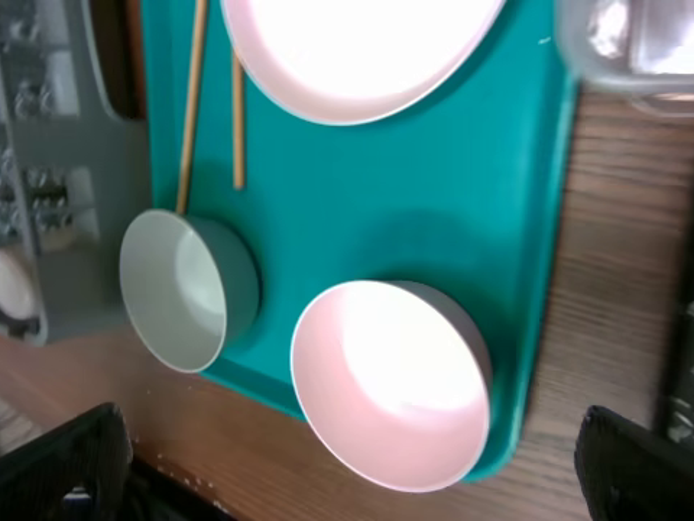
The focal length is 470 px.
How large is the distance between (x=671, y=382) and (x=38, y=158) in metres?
0.409

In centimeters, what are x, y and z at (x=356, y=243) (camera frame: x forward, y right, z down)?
(29.9, 0.6, -1.1)

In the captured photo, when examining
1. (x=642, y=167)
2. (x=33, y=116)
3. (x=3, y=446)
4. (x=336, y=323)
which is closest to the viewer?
(x=642, y=167)

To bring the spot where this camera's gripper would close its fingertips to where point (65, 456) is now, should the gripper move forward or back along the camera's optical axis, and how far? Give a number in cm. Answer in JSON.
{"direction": "back", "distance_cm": 1.9}

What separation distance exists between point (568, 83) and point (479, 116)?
0.154 feet

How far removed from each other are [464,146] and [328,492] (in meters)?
0.274

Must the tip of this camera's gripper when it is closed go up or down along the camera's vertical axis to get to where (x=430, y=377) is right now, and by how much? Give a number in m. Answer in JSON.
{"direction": "down", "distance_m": 0.035}

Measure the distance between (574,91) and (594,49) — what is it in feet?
0.295

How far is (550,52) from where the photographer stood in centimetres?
21.6

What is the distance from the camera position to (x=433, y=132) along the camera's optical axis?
0.256 m

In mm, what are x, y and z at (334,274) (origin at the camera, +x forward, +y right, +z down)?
(313, -8, 9)

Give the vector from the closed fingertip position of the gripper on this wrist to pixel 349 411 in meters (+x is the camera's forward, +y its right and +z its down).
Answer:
(0.198, 0.001, 0.060)

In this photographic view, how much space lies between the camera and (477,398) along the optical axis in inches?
10.02

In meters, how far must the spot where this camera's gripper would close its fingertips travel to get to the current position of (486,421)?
0.153

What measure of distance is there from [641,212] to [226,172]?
266 mm

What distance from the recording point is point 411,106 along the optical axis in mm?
260

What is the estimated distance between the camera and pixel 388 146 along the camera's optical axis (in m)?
0.273

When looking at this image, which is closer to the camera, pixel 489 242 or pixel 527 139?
pixel 527 139

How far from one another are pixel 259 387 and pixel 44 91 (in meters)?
0.268

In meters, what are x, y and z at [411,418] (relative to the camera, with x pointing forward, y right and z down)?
(0.288, 0.040, 0.097)

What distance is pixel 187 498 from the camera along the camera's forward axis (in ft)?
1.502

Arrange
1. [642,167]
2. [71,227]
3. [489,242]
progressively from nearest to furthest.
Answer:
[642,167] → [489,242] → [71,227]

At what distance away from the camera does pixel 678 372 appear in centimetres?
21.3

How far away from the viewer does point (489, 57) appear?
232mm

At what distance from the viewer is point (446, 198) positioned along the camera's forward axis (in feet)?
0.852

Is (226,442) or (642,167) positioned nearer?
(642,167)

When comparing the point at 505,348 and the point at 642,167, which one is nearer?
the point at 642,167
